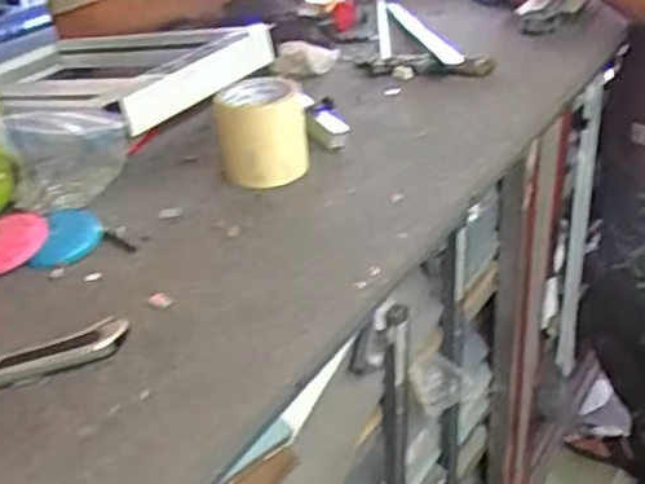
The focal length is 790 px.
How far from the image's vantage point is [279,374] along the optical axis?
1.962 feet

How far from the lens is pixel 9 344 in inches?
25.18

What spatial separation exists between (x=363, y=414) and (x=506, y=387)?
42.7 cm

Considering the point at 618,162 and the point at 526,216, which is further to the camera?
the point at 618,162

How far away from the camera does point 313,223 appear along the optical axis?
79.2cm

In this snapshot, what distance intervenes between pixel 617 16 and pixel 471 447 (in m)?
0.700

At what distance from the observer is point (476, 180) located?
81.6cm

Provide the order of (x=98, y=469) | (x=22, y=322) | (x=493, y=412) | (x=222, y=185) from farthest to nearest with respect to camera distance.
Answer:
(x=493, y=412) → (x=222, y=185) → (x=22, y=322) → (x=98, y=469)

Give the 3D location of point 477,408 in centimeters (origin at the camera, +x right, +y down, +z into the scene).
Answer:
(22.8, 24.4, 116.4)

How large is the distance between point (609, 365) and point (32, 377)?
1166 mm

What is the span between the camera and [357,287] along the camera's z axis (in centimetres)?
67.9

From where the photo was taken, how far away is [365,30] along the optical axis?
1291mm

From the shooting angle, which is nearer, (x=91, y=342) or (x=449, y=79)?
(x=91, y=342)

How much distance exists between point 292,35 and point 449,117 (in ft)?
1.115

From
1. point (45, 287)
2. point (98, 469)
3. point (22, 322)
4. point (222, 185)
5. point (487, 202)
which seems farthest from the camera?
point (487, 202)

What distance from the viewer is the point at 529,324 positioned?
3.913 ft

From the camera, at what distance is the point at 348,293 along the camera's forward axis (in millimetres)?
678

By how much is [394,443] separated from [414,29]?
2.314ft

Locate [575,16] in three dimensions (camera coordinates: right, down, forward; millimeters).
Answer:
(377, -336, 1184)

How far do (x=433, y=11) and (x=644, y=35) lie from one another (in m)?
0.408

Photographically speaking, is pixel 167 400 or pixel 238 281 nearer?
pixel 167 400

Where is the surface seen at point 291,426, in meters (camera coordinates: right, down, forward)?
(-0.027, 0.163, 0.694)

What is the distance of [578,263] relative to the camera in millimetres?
1453
